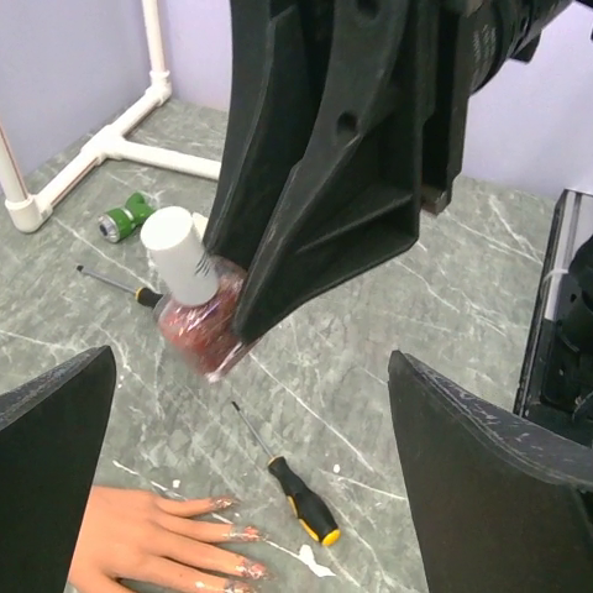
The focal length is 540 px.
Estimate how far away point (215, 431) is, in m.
0.502
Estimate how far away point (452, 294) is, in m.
0.625
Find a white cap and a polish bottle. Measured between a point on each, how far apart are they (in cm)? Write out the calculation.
White cap: at (171, 237), depth ≈ 15.6 cm
Polish bottle: at (203, 278), depth ≈ 17.1 cm
Offset in the image plane ≈ 1.4 cm
Depth offset = 17.1 − 15.6 = 1.5 cm
Straight-line distance = √(offset in the image plane² + depth offset²) = √(1.4² + 1.5²) = 2.1 cm
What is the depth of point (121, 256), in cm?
66.0
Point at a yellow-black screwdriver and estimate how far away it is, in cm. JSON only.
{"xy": [311, 512], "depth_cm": 42.9}
